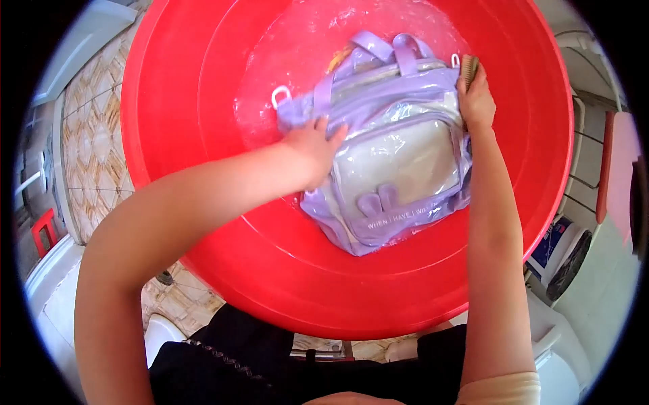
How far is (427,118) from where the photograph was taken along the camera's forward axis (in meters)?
0.320

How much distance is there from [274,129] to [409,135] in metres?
0.237

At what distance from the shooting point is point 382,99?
1.019 feet

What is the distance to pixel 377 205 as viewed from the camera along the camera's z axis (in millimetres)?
397

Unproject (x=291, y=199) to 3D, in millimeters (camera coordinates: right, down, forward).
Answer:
(-73, -18, 384)

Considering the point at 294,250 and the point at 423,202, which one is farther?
the point at 423,202

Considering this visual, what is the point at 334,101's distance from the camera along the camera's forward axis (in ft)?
1.060

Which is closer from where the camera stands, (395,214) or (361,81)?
(361,81)

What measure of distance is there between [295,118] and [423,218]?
0.314 metres

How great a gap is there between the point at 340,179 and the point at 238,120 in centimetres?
21.0

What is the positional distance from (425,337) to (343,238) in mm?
259

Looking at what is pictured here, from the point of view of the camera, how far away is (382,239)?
0.396 m

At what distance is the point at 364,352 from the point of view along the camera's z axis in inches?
26.97

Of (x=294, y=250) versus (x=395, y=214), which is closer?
(x=294, y=250)

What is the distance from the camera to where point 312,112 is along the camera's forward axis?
0.328 m

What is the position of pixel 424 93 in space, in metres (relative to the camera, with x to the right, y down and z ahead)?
(0.165, -0.203, 0.297)

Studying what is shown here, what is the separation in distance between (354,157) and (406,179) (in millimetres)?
125

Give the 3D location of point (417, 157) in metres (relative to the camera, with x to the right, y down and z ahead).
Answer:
(0.168, -0.099, 0.368)

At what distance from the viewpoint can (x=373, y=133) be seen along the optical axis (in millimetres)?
332

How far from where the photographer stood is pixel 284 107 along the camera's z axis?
31.1 centimetres

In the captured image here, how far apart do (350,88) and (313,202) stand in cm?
21.5
